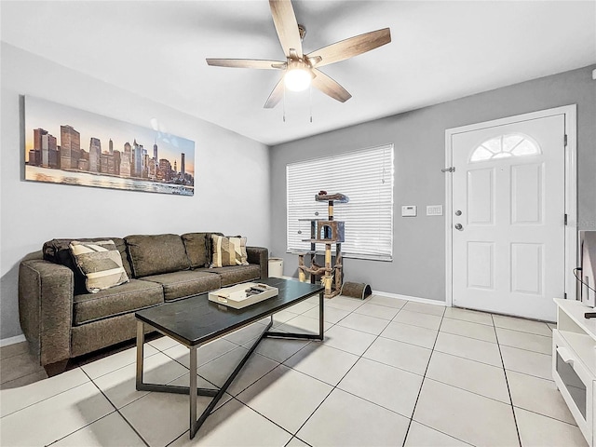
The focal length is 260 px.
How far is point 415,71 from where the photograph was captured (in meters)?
2.54

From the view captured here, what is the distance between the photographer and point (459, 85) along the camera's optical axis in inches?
111

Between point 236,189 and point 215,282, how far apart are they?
190cm

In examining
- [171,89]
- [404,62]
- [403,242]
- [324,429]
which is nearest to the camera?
[324,429]

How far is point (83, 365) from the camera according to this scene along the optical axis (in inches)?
73.9

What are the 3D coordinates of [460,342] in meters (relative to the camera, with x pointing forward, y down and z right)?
(2.24, 1.04, 1.42)

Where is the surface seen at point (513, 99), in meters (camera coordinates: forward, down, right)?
(2.81, -1.36, 2.36)

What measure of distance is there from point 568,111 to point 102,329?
4.62m

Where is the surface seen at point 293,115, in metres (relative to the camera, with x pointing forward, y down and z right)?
(3.55, -1.50, -0.06)

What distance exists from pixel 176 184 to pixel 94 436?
2743 millimetres

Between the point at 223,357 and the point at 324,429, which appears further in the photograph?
the point at 223,357

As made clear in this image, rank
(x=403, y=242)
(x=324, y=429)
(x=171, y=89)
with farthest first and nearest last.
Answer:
(x=403, y=242), (x=171, y=89), (x=324, y=429)

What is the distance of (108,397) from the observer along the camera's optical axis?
1.52m

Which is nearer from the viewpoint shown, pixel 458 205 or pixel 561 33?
pixel 561 33

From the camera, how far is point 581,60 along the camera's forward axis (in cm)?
238

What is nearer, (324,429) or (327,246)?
(324,429)

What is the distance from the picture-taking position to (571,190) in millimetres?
2523

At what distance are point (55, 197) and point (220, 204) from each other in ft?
6.33

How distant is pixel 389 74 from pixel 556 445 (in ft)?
9.56

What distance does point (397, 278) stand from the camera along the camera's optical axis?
11.7 feet

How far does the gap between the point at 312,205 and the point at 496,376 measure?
128 inches

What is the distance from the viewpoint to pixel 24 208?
2277 mm

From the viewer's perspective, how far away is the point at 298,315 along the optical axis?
291 cm
